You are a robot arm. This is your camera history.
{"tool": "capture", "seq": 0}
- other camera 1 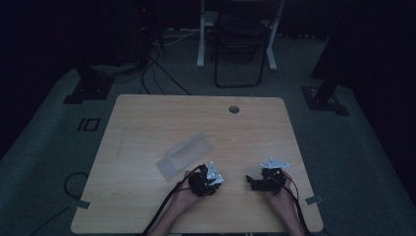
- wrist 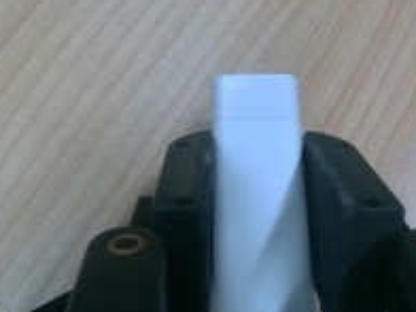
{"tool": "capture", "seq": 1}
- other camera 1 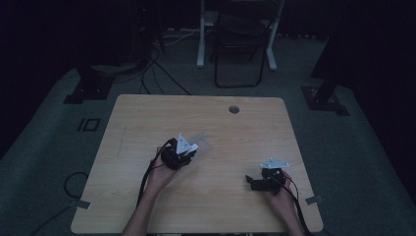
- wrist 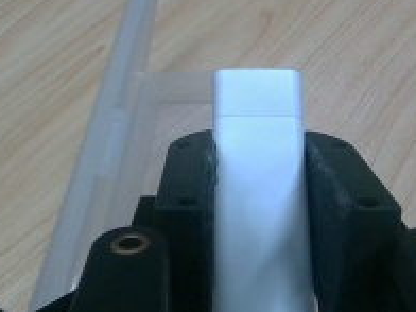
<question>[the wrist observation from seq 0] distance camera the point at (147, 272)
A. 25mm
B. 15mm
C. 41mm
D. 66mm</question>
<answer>D</answer>
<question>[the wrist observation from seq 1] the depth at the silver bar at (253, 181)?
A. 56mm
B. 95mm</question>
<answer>B</answer>
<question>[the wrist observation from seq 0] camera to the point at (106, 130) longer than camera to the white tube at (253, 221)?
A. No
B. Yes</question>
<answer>B</answer>
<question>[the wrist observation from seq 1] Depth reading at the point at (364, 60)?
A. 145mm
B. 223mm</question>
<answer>B</answer>
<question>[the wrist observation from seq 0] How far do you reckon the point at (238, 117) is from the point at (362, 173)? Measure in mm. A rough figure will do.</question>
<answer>28mm</answer>
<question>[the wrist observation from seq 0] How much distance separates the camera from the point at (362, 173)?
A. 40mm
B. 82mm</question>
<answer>B</answer>
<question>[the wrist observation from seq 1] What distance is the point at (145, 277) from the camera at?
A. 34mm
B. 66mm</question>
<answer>B</answer>
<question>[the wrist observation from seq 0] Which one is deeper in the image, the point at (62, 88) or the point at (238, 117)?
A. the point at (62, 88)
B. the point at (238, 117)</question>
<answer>A</answer>
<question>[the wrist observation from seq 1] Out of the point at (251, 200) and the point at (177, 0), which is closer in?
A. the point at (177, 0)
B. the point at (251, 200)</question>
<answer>B</answer>
